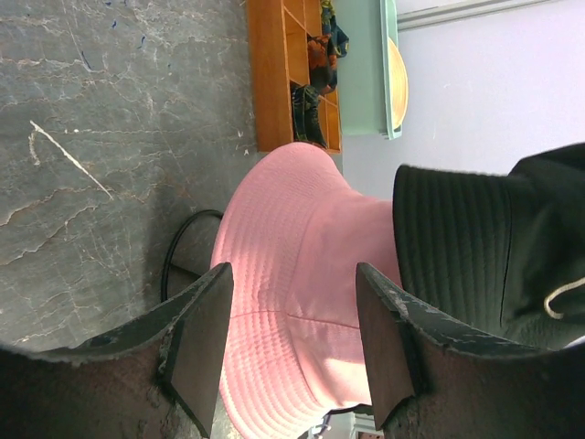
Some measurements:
Input: which way must the black hat at (490,246) travel sideways to end up centred in the photo?
Output: Left.
Input: Which side of the pink hat at (297,229) is the black hat at (490,246) on in the image, left or right?
Output: Right.
